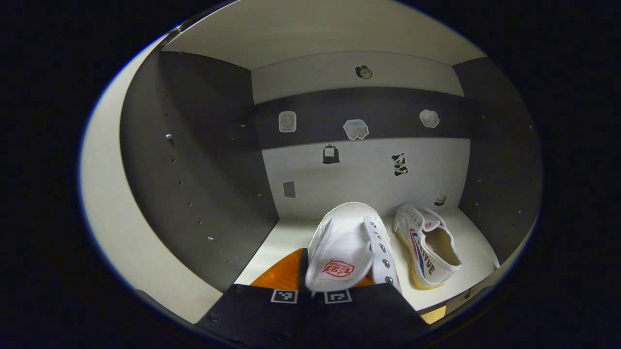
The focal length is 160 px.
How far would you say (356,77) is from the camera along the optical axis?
9.26 inches

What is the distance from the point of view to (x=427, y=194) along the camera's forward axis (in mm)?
294

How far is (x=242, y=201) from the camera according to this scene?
262mm

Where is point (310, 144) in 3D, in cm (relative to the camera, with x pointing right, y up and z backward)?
(0.1, 7.5, -31.0)

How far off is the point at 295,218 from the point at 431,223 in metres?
0.318

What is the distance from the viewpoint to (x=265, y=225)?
1.081 ft

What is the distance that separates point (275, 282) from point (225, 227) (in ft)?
0.560

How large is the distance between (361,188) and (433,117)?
0.812 feet

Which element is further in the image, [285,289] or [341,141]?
[341,141]

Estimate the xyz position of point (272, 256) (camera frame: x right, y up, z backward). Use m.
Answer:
(-0.073, -0.179, -0.263)

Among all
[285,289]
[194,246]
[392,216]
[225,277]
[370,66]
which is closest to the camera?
[285,289]

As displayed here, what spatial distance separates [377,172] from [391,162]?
4.0cm

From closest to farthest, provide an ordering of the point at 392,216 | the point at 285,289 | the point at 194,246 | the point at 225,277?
the point at 285,289
the point at 194,246
the point at 225,277
the point at 392,216

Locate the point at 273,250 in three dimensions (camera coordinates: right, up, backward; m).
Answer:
(-0.074, -0.173, -0.281)

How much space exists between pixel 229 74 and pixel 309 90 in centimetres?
16.5

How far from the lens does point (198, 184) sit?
16.6 centimetres

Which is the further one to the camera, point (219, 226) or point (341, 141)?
point (341, 141)

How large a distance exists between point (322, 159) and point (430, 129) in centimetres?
25.0

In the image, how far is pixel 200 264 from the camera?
0.135 meters

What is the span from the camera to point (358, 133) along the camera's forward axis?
0.282 m

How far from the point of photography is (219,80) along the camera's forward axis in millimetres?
182

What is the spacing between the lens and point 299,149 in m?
0.319

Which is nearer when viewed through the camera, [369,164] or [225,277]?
[225,277]
